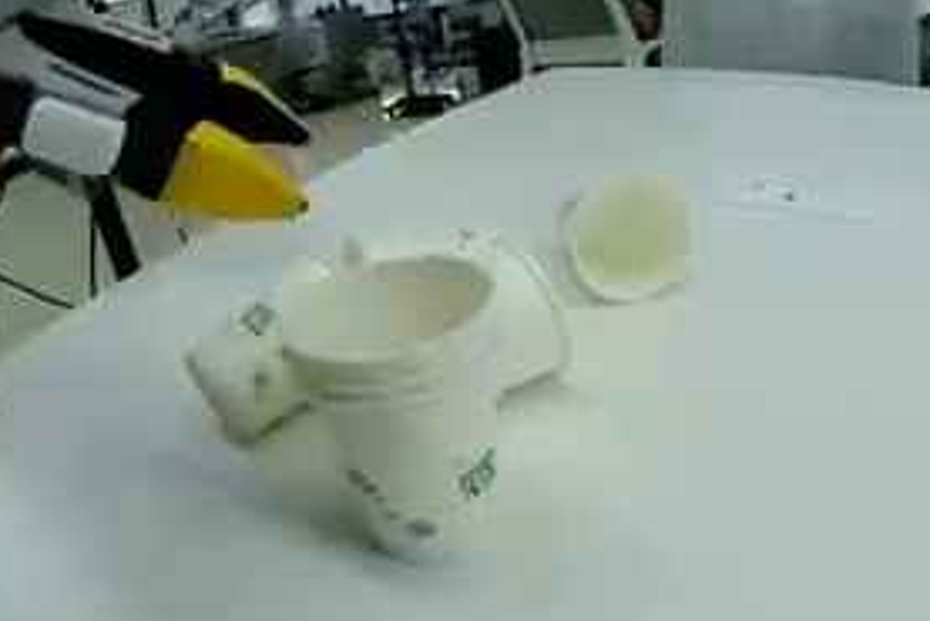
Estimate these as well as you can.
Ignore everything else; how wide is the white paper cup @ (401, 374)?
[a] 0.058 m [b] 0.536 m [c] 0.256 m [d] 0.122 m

[a]

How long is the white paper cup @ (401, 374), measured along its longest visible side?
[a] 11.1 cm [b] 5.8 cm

[a]

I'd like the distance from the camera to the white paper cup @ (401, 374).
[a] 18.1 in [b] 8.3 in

[b]

